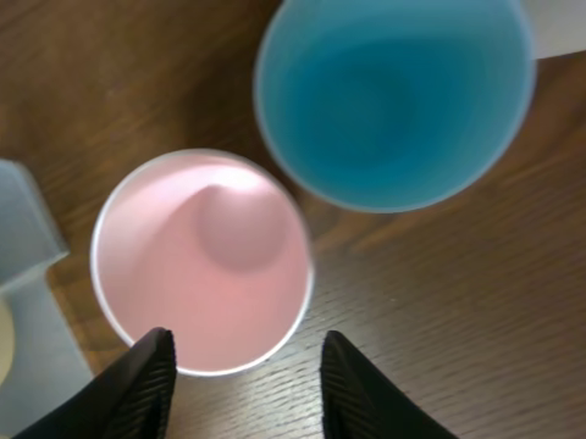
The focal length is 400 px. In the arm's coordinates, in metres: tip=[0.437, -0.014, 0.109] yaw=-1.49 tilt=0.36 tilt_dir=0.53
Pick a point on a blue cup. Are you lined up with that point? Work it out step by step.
Blue cup: pixel (394, 78)
Spot straight below the gripper: (279, 264)
Error right in the image: about 0.054 m
Error up in the image: about 0.091 m
Image right, in the arm's axes = (cos(yaw), sin(yaw)) = (cos(-1.49), sin(-1.49)) = (0.081, -0.997)
Image up, in the arm's axes = (-sin(yaw), cos(yaw)) = (0.997, 0.081)
Move = error right * image right + error up * image up = 0.054 * (0.081, -0.997) + 0.091 * (0.997, 0.081) = (0.095, -0.046) m
Target = tip + move = (0.437, -0.014) + (0.095, -0.046) = (0.532, -0.060) m
Distance to move = sqrt(0.095^2 + (-0.046)^2) = 0.106 m
Lined up (within 0.02 m)? 0.106 >= 0.02, so no
